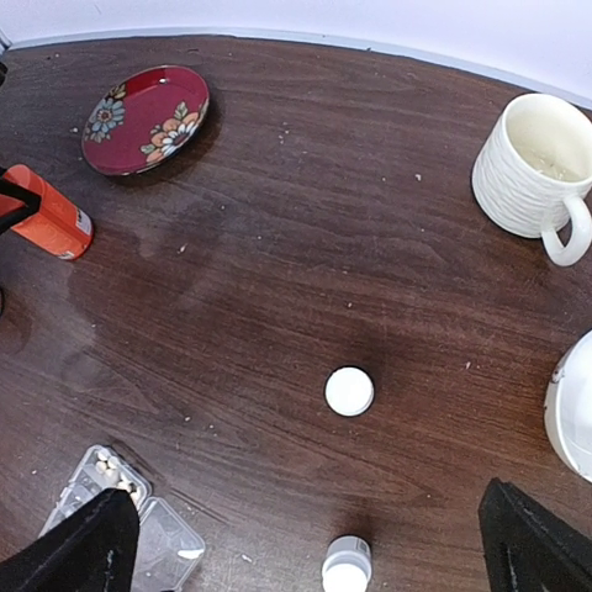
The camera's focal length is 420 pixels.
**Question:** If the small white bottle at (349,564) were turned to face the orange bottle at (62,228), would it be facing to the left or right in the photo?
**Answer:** left

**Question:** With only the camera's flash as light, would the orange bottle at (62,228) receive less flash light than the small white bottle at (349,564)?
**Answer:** yes

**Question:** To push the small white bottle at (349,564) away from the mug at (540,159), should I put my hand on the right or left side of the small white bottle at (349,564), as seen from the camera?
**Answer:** right

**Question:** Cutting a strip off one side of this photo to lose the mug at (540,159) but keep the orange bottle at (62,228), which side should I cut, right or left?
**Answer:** right

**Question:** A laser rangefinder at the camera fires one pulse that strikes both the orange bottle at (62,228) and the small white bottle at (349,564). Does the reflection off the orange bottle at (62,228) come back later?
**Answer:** yes

